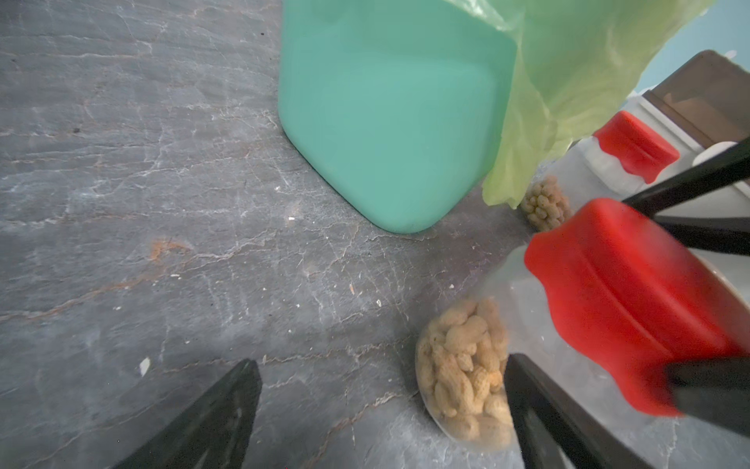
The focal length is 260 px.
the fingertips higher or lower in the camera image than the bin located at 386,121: Lower.
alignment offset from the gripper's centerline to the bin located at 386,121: 0.4 cm to the right, 7.0 cm up.
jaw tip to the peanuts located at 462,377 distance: 5.5 cm.
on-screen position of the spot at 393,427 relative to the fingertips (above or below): Below.
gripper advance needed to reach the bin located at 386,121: 10.2 cm.
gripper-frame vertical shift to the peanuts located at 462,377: 3.1 cm down.
